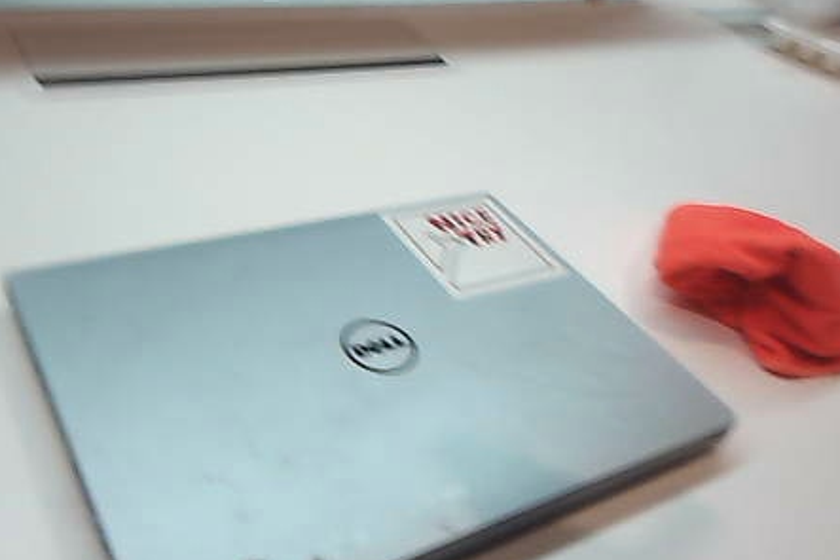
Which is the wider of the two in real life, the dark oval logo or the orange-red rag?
The orange-red rag
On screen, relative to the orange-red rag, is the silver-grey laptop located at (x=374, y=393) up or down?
Down
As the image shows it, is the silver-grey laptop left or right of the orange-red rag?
Left
